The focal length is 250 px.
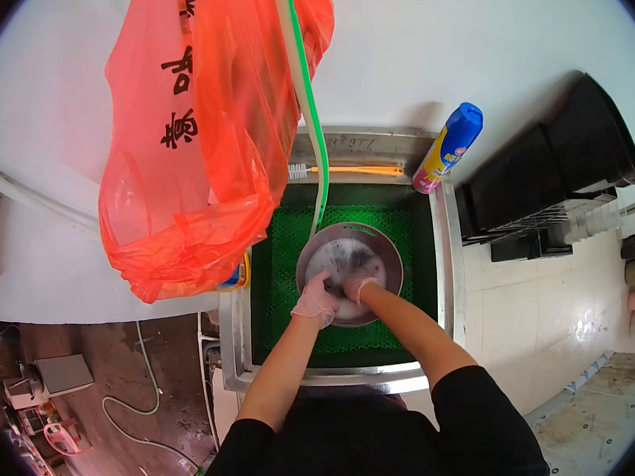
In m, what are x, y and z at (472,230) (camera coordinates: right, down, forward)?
(0.546, -0.023, 0.740)

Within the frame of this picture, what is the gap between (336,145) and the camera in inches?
20.27

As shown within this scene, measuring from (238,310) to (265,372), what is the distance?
22.0 cm

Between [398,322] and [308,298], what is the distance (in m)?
0.17

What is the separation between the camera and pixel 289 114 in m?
0.25

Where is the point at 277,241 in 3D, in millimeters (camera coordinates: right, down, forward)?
(-128, 12, 784)

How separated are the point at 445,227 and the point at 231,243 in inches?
22.24

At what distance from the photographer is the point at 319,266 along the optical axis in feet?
2.05

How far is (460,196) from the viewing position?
774 millimetres

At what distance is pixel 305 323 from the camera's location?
1.357 feet

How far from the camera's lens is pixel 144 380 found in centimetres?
114.2

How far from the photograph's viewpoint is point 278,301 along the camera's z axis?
2.444 ft

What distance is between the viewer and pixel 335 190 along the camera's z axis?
2.311 feet

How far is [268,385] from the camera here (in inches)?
12.53

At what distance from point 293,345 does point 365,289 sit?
197 mm

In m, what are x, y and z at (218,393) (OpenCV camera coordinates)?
(-0.568, 0.892, 1.108)
